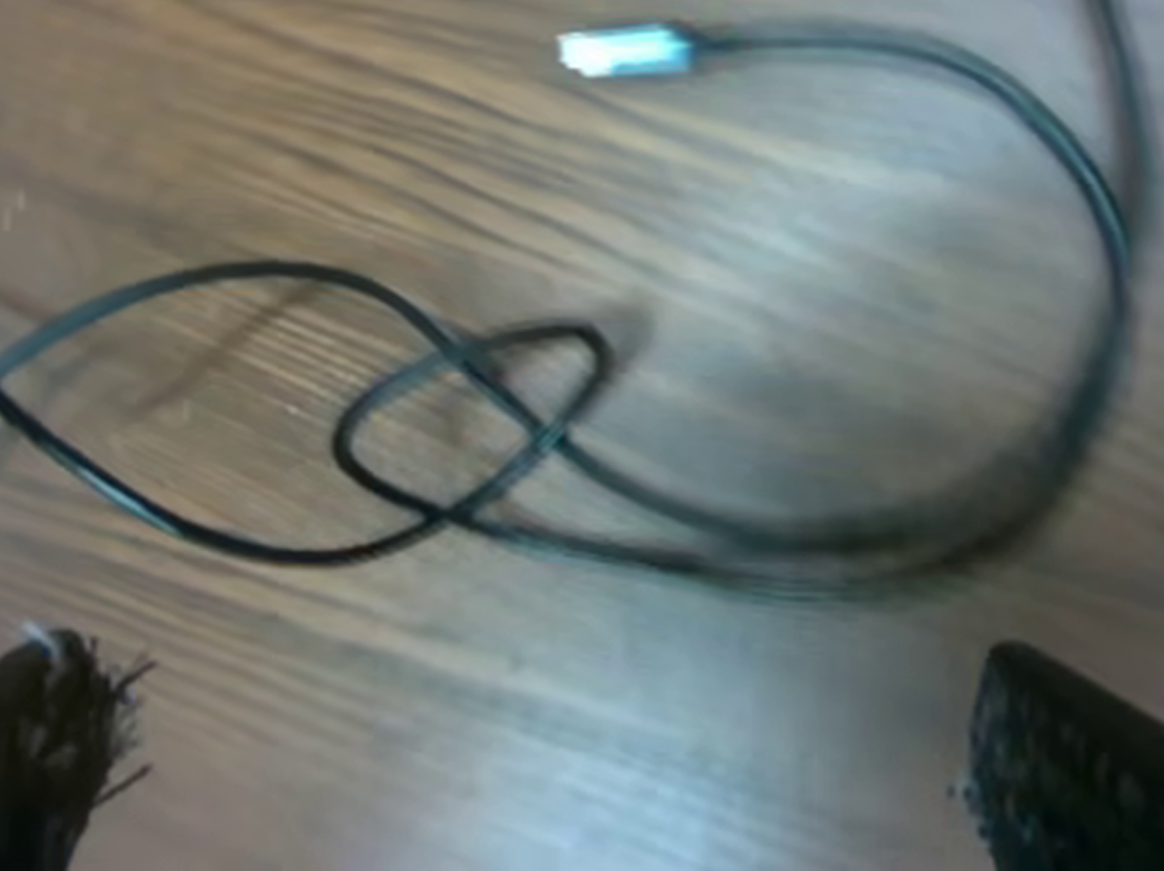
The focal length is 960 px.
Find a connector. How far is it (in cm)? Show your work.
Location: (638, 51)
Opposite edges: (561, 50), (697, 50)
Span in the image = 697 − 561 = 136 px
Real span ≈ 3.6 cm
Depth = focal length × real span / span in the image = 960 × 3.6 / 136 = 25.4 cm
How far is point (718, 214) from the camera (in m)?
0.245
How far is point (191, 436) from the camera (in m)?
0.316
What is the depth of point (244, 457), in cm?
30.9
